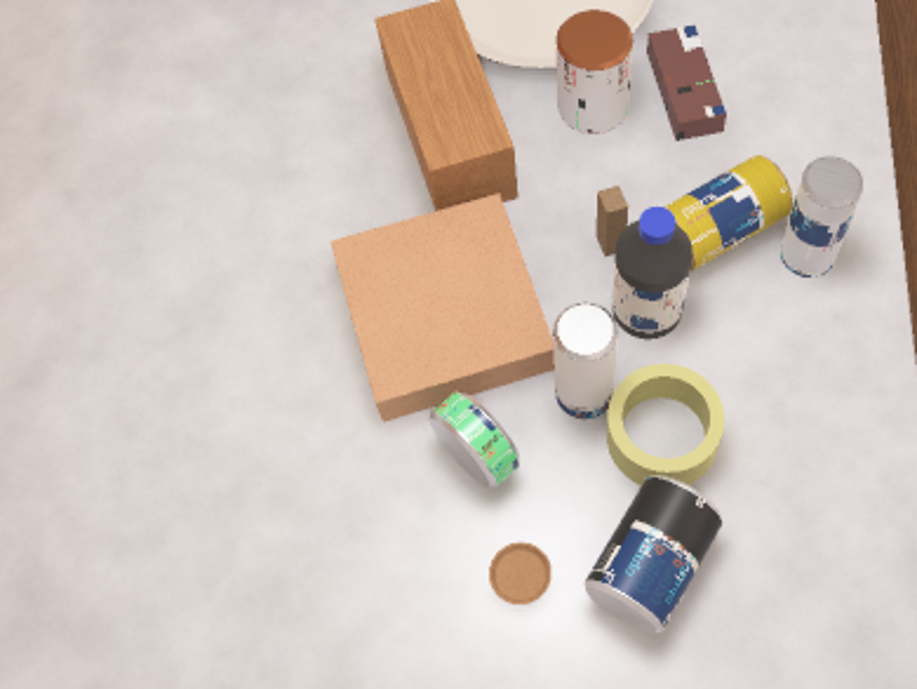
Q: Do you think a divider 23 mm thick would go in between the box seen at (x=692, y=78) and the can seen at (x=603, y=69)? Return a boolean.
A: true
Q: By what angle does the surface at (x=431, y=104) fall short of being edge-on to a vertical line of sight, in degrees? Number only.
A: 90
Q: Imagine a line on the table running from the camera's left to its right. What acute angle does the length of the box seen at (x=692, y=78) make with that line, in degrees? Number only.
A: 79
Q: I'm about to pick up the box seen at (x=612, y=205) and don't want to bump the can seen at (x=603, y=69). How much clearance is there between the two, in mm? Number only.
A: 114
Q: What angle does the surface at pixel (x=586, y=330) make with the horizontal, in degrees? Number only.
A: 0
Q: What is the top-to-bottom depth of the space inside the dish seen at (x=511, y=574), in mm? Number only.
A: 6
